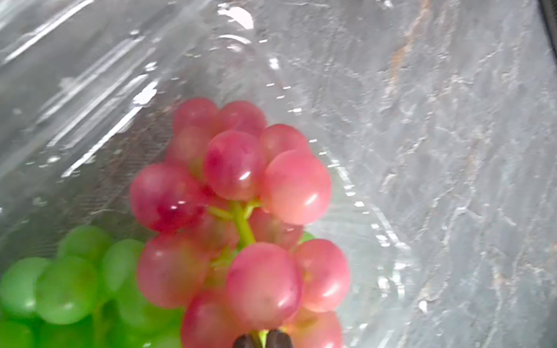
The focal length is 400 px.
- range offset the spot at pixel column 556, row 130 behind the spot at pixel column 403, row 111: 8.6 cm
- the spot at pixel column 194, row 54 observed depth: 17.4 cm
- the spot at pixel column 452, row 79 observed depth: 26.2 cm
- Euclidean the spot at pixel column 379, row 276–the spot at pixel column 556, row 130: 20.5 cm
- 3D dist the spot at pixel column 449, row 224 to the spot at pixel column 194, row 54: 19.0 cm
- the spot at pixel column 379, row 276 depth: 23.7 cm
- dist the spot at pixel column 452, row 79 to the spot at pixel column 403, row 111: 5.0 cm
